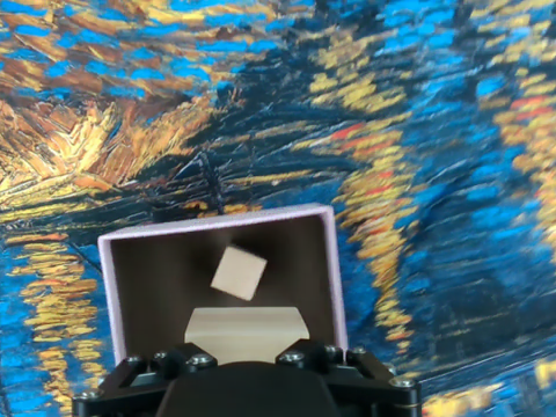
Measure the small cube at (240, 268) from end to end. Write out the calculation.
Actual size ≈ 3.1 cm
Edges: (230, 293), (247, 252)
Size in pixels = √((247 − 230)² + (293 − 252)²) = 44 px
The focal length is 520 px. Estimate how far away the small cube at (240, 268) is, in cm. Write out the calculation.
Depth = focal length × actual size / size in pixels = 520 × 3.1 / 44 = 36.6 cm
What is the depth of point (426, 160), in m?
0.394
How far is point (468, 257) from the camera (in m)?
0.404
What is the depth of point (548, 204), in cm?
40.1
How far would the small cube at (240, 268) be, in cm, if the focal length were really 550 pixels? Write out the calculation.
Depth = focal length × actual size / size in pixels = 550 × 3.1 / 44 = 38.8 cm
